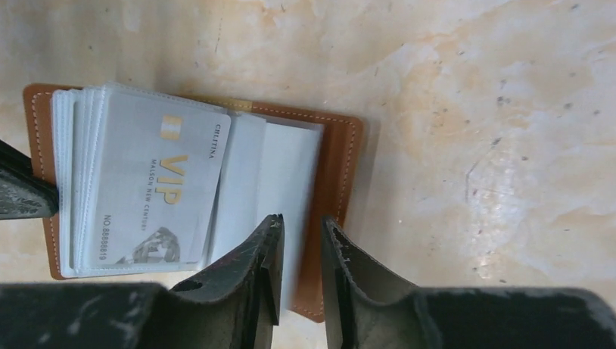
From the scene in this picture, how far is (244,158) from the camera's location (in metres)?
0.169

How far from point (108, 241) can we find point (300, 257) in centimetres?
9.5

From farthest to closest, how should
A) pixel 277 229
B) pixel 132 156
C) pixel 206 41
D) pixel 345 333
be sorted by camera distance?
pixel 206 41, pixel 132 156, pixel 277 229, pixel 345 333

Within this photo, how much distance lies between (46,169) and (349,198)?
5.48 inches

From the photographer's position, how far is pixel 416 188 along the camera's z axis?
0.155 m

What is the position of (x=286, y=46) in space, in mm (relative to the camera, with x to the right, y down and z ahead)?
(-11, -64, 165)

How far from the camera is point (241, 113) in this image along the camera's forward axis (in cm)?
16.7

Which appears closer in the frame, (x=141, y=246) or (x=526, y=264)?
(x=526, y=264)

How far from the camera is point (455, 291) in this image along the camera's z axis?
0.109 ft

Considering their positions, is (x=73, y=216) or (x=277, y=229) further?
(x=73, y=216)

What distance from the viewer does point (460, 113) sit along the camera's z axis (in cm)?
14.5

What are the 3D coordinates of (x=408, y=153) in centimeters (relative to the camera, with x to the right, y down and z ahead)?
(4.7, -1.0, 15.4)

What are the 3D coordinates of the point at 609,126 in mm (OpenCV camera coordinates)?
(121, -19, 129)

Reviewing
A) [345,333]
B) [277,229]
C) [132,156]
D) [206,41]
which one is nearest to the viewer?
[345,333]

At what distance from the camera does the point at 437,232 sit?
0.508 feet

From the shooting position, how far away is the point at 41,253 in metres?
0.244

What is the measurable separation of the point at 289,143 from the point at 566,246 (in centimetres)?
13.0

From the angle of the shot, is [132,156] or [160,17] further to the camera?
[160,17]

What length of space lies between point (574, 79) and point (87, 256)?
0.230 meters

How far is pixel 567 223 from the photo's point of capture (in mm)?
138

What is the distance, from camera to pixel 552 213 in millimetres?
139

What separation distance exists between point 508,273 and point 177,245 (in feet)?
0.537

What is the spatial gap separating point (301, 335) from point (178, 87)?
0.158m
